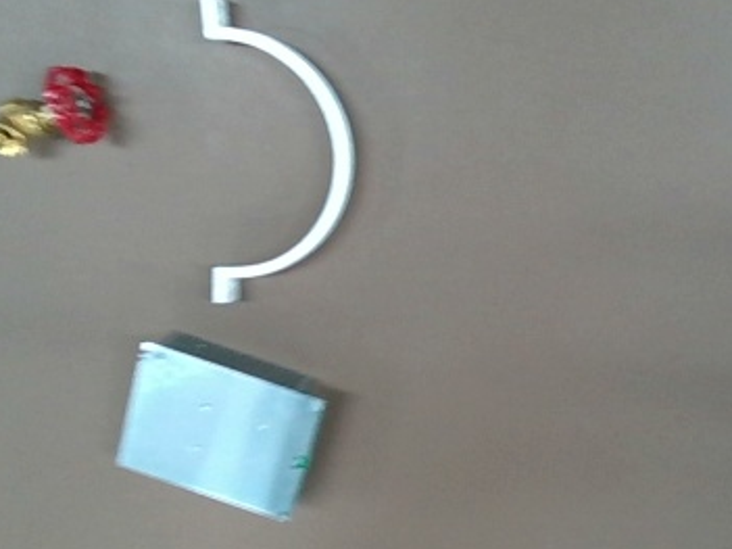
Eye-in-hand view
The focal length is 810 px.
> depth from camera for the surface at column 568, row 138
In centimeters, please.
Seen from the camera, the surface at column 568, row 138 lies at a depth of 52.7 cm.
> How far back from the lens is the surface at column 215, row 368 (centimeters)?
The z-distance from the camera to the surface at column 215, row 368 is 55.8 cm.
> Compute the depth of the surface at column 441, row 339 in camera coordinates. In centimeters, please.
Relative to the camera, the surface at column 441, row 339 sits at a depth of 56.5 cm.
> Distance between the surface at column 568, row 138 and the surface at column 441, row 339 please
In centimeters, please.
A string stretched from the surface at column 568, row 138 to the surface at column 441, row 339 would measure 16.0 cm.
